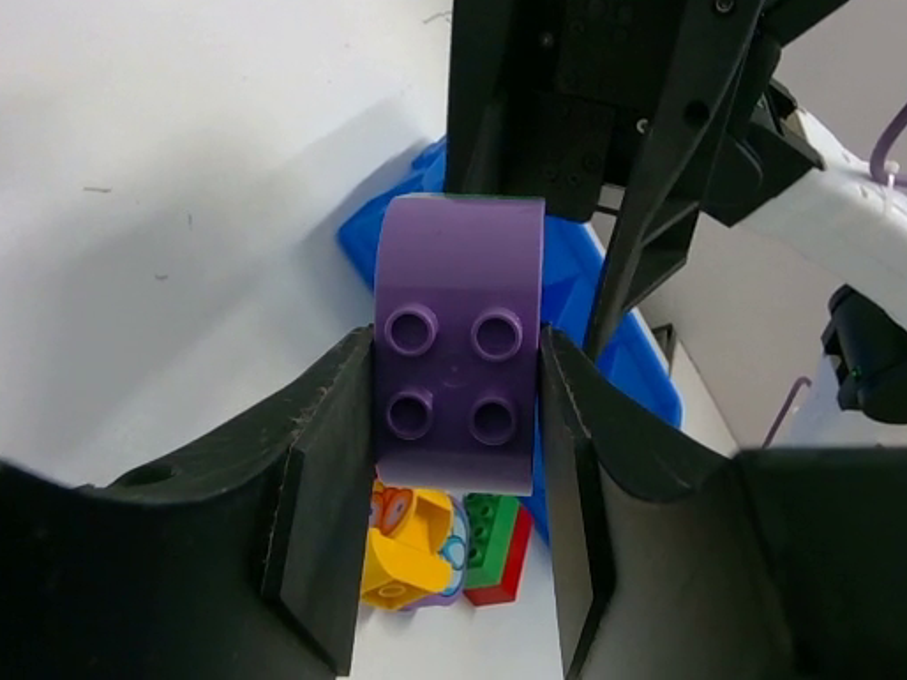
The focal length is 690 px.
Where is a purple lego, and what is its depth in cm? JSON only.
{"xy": [459, 256], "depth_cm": 13.1}
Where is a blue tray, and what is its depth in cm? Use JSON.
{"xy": [632, 366], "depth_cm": 66.2}
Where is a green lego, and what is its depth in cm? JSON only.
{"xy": [491, 513], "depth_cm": 45.6}
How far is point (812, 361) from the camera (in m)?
0.95
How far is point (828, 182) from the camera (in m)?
0.35
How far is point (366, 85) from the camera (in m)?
0.56
